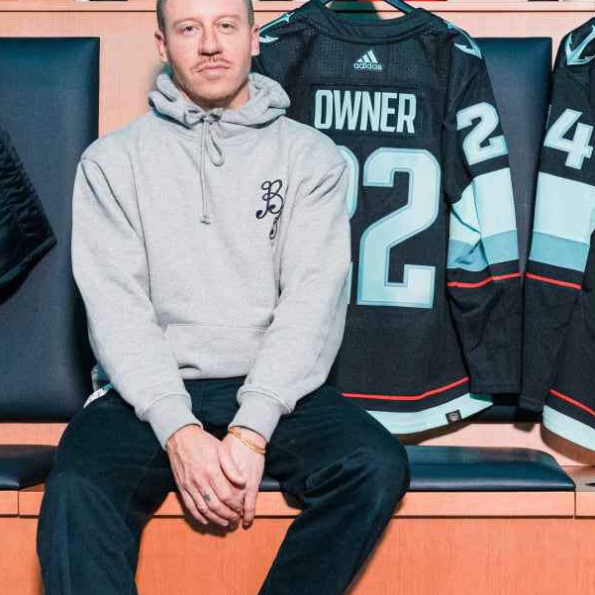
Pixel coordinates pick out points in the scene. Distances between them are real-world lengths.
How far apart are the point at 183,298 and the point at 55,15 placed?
0.87 metres

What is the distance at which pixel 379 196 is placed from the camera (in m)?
2.10

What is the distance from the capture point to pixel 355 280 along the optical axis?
6.87ft

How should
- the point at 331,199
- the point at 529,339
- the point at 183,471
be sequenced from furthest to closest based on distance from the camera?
the point at 529,339, the point at 331,199, the point at 183,471

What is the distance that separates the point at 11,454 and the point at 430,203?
0.90 m

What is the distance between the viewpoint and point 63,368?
207cm

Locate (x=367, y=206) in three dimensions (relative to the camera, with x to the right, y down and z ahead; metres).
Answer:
(0.13, -0.17, 2.10)

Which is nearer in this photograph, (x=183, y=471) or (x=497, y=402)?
(x=183, y=471)

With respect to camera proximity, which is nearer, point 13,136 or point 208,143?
point 208,143

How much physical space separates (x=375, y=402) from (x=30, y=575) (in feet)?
2.51

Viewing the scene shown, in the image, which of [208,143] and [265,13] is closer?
[208,143]

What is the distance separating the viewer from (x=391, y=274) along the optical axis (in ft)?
6.85

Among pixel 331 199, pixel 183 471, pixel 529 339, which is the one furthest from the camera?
pixel 529 339

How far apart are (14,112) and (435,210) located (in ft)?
2.76

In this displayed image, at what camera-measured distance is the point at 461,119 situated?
82.9 inches

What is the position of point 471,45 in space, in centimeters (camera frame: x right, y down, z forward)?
(33, -48, 214)

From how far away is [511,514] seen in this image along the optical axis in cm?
161

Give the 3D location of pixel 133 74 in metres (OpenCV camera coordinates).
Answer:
(-0.33, -0.45, 2.22)

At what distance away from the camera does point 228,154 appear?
175cm

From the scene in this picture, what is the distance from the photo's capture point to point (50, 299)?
209cm

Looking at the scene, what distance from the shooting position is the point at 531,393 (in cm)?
207

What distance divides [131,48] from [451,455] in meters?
1.05

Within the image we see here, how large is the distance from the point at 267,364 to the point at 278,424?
0.09 m
